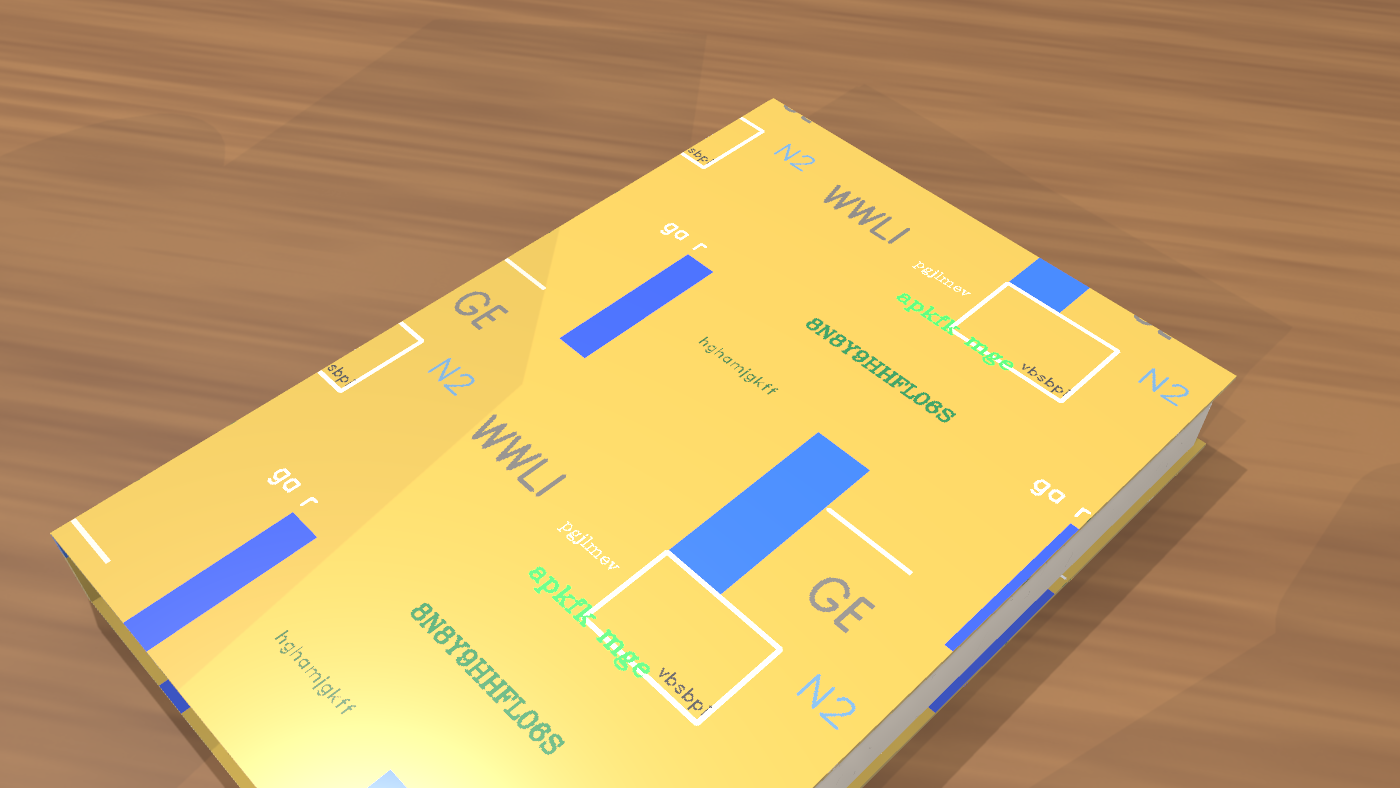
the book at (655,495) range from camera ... 226 millimetres
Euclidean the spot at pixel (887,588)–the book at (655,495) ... 41 millimetres
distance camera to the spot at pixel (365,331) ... 279 millimetres
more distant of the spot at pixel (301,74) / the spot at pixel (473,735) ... the spot at pixel (301,74)
